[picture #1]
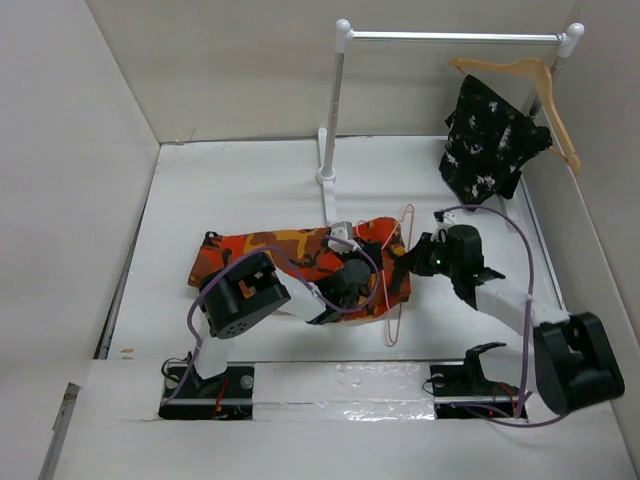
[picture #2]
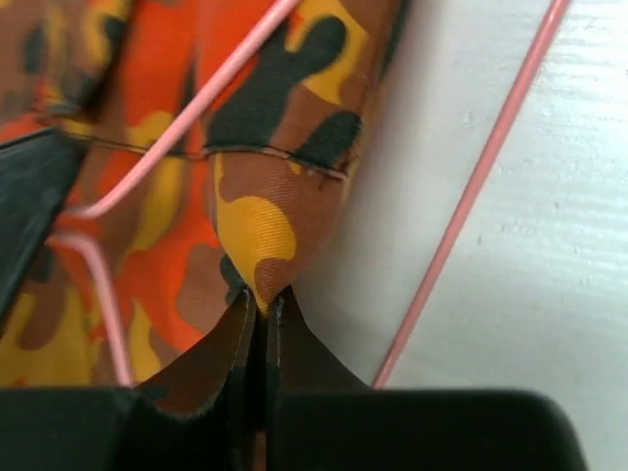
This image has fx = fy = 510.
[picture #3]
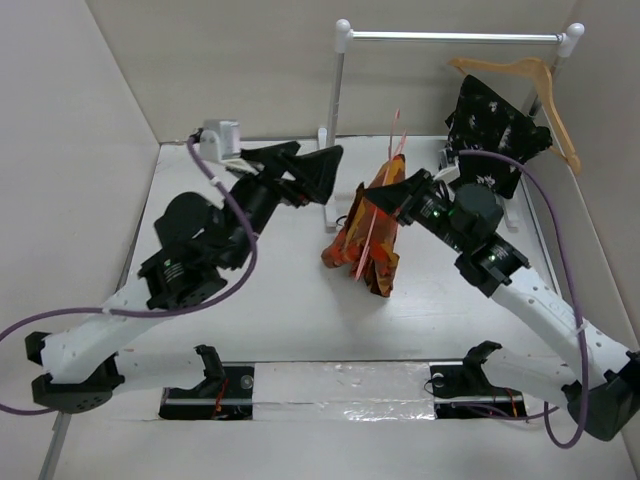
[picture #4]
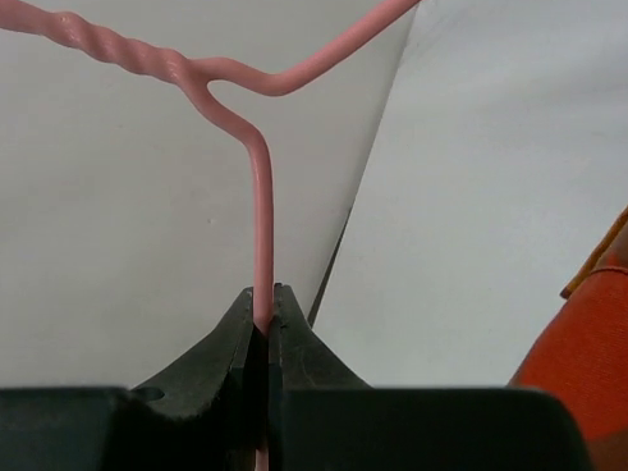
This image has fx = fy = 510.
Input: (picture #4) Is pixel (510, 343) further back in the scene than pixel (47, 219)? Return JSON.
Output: {"estimate": false}
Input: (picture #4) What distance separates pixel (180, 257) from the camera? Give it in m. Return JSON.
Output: {"estimate_m": 0.745}
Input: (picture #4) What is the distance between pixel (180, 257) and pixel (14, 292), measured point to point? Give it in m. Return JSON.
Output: {"estimate_m": 0.225}
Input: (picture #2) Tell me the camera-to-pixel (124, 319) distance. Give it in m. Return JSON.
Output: {"estimate_m": 0.207}
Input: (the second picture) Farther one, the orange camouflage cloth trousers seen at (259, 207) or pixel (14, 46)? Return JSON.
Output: {"estimate": "pixel (14, 46)"}
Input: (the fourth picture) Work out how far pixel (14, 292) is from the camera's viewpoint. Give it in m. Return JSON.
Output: {"estimate_m": 0.643}
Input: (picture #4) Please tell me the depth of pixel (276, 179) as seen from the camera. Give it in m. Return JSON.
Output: {"estimate_m": 0.792}
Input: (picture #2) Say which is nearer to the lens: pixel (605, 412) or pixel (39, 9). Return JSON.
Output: {"estimate": "pixel (605, 412)"}
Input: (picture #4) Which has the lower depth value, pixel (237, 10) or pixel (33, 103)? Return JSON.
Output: {"estimate": "pixel (33, 103)"}
